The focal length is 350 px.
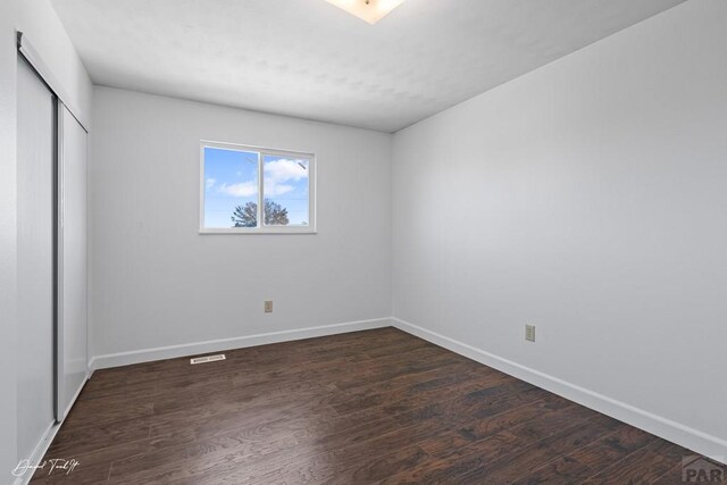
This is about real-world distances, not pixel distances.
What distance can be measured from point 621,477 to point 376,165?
3.56 m

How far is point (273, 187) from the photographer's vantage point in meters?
3.82

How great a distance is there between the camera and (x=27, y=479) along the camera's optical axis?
159cm

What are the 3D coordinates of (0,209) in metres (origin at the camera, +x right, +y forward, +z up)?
(-1.39, 1.34, 0.13)

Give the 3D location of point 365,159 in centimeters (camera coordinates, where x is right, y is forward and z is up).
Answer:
(2, 427, 101)

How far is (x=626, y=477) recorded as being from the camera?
167 cm

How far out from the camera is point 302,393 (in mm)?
2549

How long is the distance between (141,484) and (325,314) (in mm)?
2506

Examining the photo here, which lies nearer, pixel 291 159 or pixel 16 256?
pixel 16 256

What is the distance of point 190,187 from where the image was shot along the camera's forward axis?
3.32 meters

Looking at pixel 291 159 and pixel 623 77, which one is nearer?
pixel 623 77

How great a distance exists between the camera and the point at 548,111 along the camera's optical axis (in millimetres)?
2617

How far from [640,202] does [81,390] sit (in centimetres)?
398

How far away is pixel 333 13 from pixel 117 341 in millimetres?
3131

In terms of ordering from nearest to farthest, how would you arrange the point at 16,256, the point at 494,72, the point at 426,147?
the point at 16,256 → the point at 494,72 → the point at 426,147

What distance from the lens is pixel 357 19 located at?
6.85ft

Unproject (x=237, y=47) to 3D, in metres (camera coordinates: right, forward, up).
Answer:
(-0.85, 2.36, 1.32)

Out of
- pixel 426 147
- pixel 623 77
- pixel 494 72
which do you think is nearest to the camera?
pixel 623 77

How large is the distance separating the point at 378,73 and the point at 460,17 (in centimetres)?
85

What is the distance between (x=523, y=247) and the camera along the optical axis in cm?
282

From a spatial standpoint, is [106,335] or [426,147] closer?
[106,335]

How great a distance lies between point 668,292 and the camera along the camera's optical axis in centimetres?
199

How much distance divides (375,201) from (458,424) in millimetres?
2778
